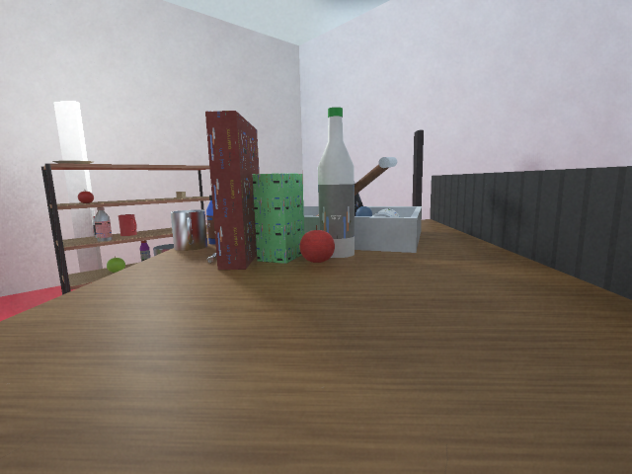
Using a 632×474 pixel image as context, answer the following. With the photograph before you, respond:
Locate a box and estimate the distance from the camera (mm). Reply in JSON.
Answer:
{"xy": [232, 187], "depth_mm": 573}

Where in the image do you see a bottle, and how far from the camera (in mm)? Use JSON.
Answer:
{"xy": [337, 189], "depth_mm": 646}

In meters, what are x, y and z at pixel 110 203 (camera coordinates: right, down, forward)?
(-0.966, -0.155, 1.521)

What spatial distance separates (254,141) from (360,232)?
1.021 feet

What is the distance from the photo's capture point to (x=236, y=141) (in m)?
0.560

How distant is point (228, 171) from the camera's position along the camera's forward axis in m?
0.568

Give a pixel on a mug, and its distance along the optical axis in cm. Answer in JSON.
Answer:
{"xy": [189, 230], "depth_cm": 74.1}

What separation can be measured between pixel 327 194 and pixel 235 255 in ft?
0.711

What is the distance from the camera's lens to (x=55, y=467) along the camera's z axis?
18.6 centimetres

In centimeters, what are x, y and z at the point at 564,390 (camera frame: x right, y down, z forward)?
(18.5, 11.4, 24.1)

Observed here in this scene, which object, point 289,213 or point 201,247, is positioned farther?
point 201,247

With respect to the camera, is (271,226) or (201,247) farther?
(201,247)

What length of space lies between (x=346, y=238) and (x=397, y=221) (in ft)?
0.408

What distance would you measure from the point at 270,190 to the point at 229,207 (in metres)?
0.087

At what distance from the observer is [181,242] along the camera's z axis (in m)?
0.779

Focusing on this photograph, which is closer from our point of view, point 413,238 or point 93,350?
point 93,350

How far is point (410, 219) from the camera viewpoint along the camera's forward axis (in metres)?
0.691

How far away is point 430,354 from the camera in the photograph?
0.296 metres

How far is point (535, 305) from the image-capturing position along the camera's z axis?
1.311ft

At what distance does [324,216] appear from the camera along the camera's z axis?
66.7 cm
